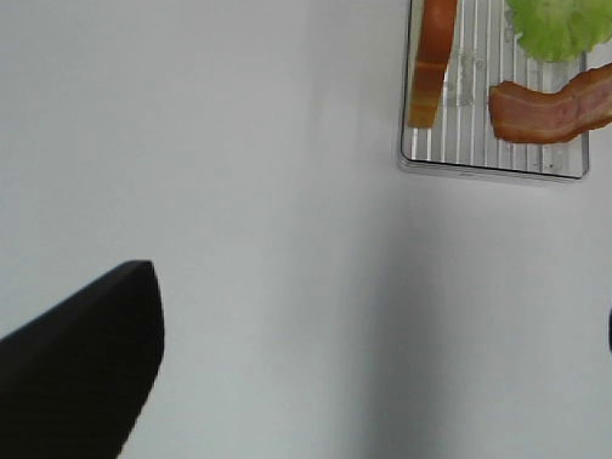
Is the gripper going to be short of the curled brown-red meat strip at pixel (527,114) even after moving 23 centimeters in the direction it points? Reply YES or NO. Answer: YES
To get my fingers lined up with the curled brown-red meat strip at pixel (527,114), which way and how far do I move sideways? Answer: right 11.5 centimeters
